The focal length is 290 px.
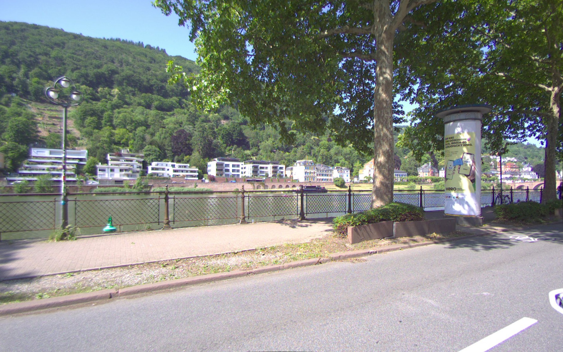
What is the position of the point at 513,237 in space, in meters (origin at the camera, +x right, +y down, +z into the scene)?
(6.63, 1.63, 8.32)

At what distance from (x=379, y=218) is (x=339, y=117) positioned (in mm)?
10218

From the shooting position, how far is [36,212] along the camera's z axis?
24.0 ft

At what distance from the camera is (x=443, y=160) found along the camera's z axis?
37.2 ft

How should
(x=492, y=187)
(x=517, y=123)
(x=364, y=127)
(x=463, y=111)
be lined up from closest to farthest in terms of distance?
(x=463, y=111) → (x=364, y=127) → (x=492, y=187) → (x=517, y=123)

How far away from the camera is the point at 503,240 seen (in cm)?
783

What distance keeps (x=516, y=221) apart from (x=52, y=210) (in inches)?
611

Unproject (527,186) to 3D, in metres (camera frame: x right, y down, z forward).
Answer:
(18.29, 0.58, 21.61)

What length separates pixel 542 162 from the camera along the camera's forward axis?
622 inches

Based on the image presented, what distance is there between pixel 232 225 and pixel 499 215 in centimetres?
1070

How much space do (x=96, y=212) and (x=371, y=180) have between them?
317 inches

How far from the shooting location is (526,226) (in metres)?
10.3

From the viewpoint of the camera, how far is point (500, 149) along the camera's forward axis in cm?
2107

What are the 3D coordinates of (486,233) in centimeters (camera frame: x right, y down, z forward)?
(637, 166, 905)

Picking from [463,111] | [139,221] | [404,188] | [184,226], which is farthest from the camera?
[404,188]

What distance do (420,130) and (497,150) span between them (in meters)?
6.42

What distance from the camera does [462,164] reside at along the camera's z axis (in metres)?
10.8

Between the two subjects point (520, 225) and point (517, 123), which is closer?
point (520, 225)

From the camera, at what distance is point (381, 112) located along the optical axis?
8.89 m

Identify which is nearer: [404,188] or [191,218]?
[191,218]

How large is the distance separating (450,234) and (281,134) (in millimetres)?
6265

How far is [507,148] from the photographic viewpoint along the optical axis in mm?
20915

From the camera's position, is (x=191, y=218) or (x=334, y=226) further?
(x=191, y=218)
